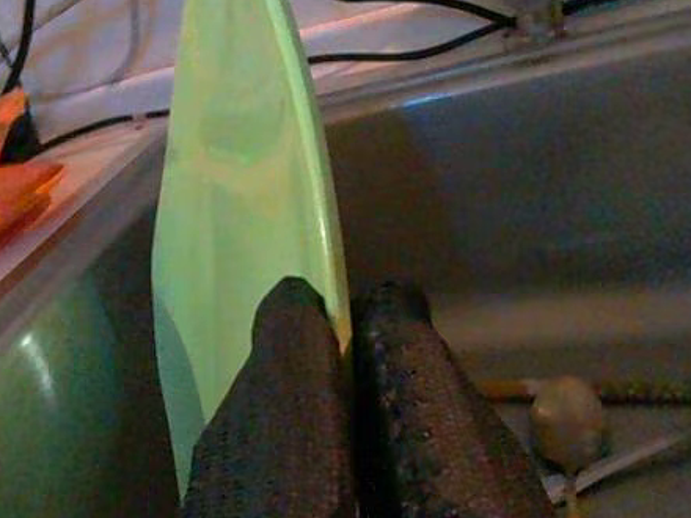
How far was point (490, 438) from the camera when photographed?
65mm

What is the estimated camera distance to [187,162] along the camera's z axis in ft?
0.616

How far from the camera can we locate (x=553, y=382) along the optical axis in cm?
39.0

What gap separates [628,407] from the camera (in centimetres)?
38.5

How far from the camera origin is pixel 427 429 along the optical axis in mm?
65

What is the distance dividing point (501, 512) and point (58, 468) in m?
0.225

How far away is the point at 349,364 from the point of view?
8.1 cm

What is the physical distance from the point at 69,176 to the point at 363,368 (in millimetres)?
405

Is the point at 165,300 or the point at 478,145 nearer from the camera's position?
the point at 165,300

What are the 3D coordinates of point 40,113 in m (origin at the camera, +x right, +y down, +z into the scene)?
(-0.257, -0.122, 0.513)

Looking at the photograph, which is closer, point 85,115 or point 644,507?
point 644,507

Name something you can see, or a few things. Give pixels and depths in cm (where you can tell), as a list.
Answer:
- spoon (567, 418): 37.0 cm
- thin green plate (239, 192)

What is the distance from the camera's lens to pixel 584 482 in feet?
1.144

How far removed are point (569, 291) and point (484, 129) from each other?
12.6 cm

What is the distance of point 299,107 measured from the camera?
0.093m

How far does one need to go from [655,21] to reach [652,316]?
7.11 inches

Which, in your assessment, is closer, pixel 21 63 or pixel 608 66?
pixel 608 66

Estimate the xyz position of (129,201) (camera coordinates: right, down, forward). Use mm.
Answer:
(-125, -33, 357)
